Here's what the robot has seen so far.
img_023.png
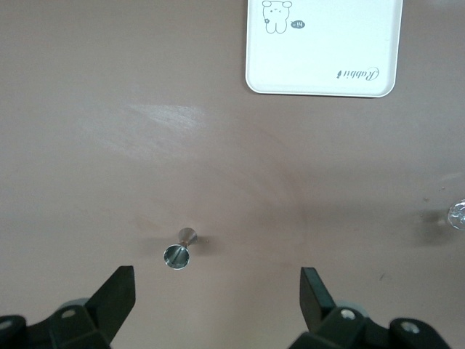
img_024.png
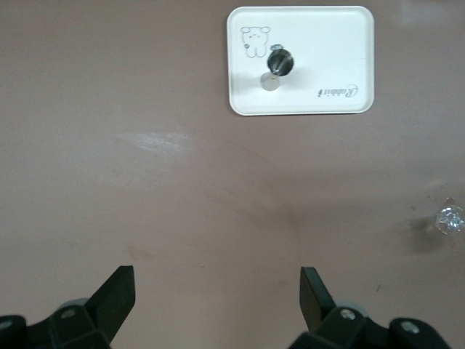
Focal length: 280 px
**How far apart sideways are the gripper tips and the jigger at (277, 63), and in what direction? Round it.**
8cm right.

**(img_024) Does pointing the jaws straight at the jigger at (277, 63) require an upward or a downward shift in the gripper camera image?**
Up.

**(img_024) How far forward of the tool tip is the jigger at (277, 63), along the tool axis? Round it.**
Around 33cm.

